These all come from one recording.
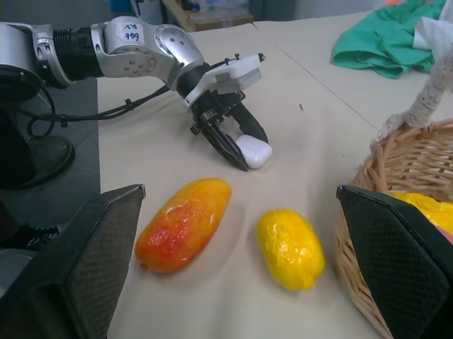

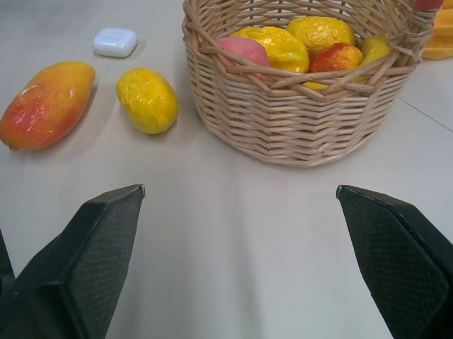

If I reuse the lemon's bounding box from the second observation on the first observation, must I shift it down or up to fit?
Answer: Down.
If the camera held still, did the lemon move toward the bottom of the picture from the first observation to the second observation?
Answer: No.
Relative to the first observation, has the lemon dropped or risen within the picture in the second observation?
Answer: Risen.
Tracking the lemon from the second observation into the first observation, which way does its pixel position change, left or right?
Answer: Right.
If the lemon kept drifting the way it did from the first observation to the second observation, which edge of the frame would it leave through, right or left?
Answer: Left.
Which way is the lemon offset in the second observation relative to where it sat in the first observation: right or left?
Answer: Left.
